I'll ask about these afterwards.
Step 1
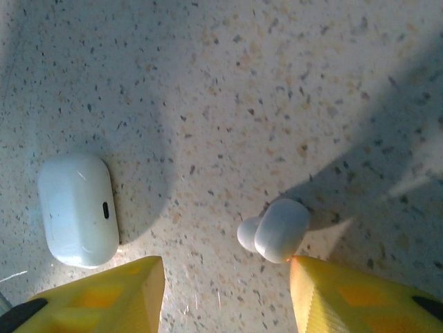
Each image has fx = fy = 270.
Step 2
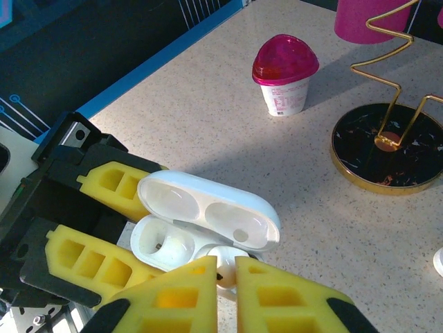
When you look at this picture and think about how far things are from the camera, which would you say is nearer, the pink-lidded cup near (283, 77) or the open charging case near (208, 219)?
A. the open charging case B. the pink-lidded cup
A.

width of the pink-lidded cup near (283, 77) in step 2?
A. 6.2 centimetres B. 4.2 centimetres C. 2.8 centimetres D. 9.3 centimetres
D.

